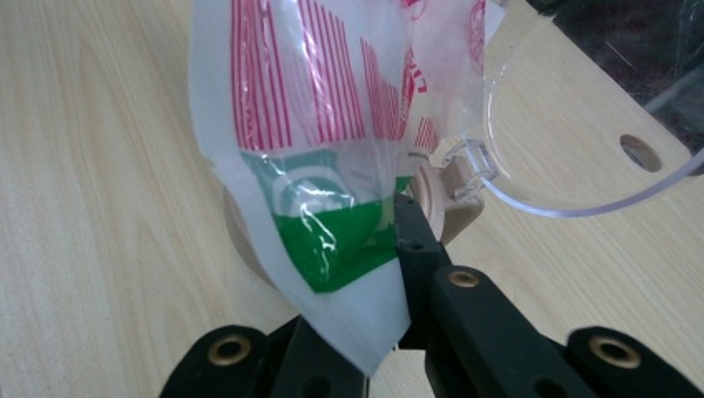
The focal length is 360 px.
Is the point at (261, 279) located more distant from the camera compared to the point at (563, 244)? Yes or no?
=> No.
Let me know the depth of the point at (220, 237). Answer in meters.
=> 0.20 m.
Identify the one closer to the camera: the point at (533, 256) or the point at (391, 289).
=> The point at (391, 289).
